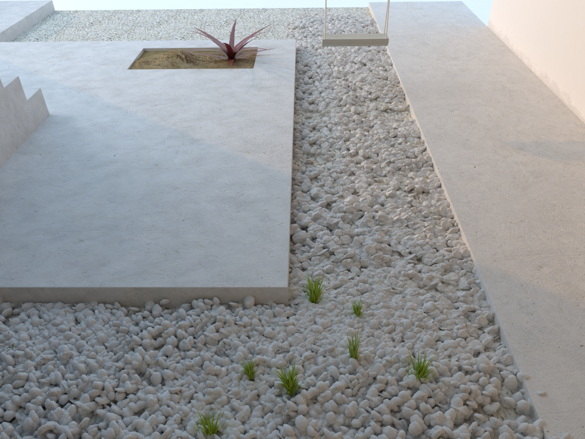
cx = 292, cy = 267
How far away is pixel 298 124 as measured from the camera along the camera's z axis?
11.4ft

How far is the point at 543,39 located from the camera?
3.88 m

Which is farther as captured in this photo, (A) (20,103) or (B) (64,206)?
(A) (20,103)

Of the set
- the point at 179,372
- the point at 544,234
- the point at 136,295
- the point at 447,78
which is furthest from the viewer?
the point at 447,78

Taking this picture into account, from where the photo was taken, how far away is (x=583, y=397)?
1.69 metres

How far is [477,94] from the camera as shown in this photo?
12.2 ft

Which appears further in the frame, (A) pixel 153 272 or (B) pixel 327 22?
(B) pixel 327 22

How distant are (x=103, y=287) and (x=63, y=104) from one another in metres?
2.08

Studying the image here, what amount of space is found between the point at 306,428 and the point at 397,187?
5.33ft

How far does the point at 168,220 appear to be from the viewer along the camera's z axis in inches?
95.4

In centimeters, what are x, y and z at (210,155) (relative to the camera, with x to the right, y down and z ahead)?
(-48, -65, 292)

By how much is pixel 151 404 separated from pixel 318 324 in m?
0.69

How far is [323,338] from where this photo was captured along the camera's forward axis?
1938 mm

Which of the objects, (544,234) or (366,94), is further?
(366,94)

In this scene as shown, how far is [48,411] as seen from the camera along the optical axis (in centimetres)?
171

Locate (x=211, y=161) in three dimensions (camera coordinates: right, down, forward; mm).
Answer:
(-462, -600, 2865)

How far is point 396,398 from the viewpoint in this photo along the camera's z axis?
1.68 meters

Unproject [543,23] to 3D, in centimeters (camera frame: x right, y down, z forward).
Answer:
(193, -187, 387)

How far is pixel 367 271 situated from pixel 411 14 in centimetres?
433

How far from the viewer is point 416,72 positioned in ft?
13.4

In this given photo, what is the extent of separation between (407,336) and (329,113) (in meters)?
2.17

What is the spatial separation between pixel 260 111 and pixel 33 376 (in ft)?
7.46

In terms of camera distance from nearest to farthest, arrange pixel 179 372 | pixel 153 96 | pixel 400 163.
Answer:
pixel 179 372
pixel 400 163
pixel 153 96
